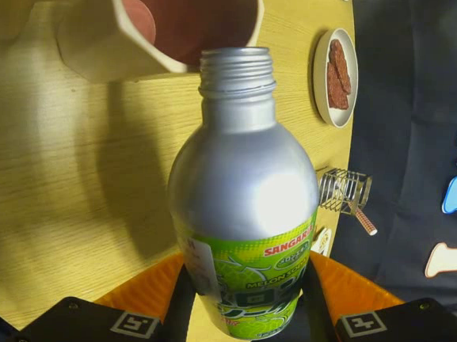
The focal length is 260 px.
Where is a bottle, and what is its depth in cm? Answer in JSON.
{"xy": [241, 176], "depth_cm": 8.5}
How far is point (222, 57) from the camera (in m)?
0.08
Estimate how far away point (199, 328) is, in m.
0.29
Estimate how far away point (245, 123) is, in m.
0.09
